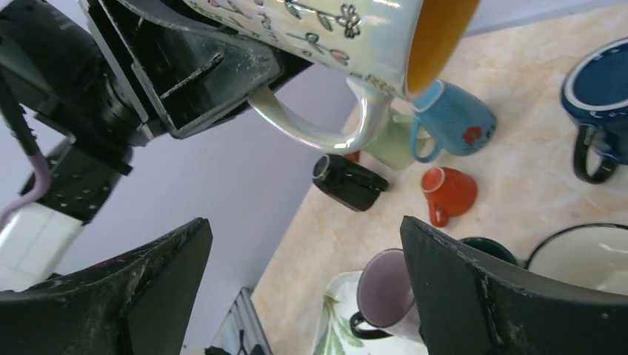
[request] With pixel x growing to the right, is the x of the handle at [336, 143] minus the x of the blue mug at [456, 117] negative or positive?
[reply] Negative.
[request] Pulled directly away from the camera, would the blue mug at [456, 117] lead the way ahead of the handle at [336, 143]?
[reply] Yes.
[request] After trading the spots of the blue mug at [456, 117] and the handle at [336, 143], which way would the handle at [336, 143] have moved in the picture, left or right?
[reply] Right.
